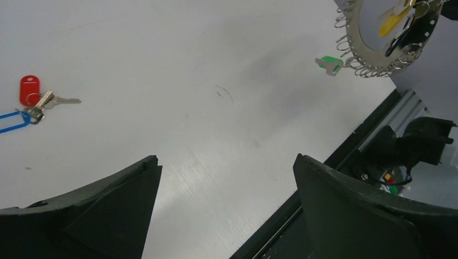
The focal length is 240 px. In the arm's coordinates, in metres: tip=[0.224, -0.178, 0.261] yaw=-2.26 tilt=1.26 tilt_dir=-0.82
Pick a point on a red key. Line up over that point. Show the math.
Red key: at (29, 91)
Going straight down, the gripper lands at: (171, 194)
Error right in the image ≈ -0.210 m
Error up in the image ≈ 0.129 m
Image right, in the arm's axes = (cos(yaw), sin(yaw)) = (cos(-2.26), sin(-2.26)) = (-0.636, -0.772)
Image up, in the arm's axes = (-sin(yaw), cos(yaw)) = (0.772, -0.636)
Move = error right × image right + error up × image up = -0.210 × (-0.636, -0.772) + 0.129 × (0.772, -0.636) = (0.233, 0.080) m
Goal = tip + move = (0.224, -0.178) + (0.233, 0.080) = (0.457, -0.098) m
Distance to move = √(0.233² + 0.080²) = 0.246 m
Lined up before the move (within 0.02 m)? 0.246 ≥ 0.02, so no
